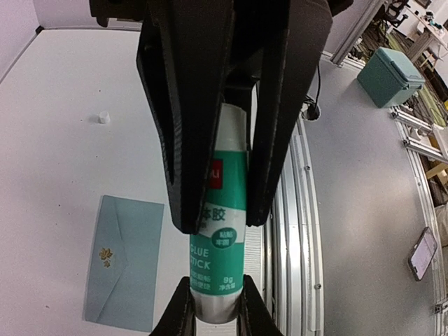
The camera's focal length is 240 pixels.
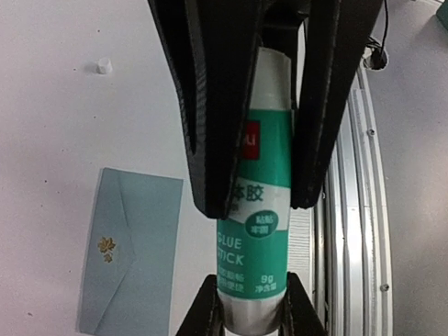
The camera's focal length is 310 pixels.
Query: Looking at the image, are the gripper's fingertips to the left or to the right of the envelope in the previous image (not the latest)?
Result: right
